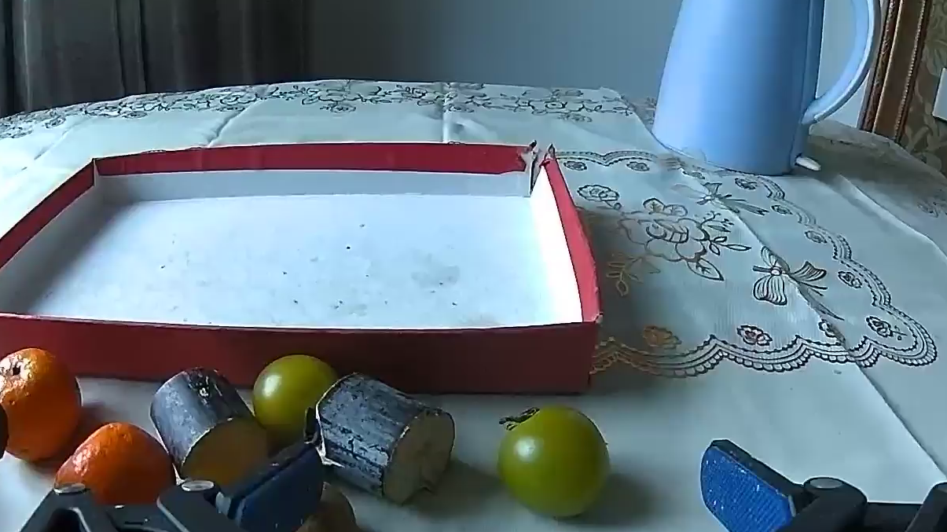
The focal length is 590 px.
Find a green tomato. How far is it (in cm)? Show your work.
Position in the image: (554, 460)
Endpoints: (553, 405), (553, 518)
Size in the image = 518 - 405 = 113 px
Physical size: about 3.6 cm
Depth = focal length * physical size / size in the image = 590 * 3.6 / 113 = 18.8 cm
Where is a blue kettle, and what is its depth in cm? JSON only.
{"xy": [754, 52], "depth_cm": 45.3}
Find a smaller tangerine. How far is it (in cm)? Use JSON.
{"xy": [118, 464], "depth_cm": 13.4}
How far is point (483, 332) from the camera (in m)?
0.207
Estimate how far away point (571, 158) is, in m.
0.474
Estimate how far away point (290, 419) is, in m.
0.180
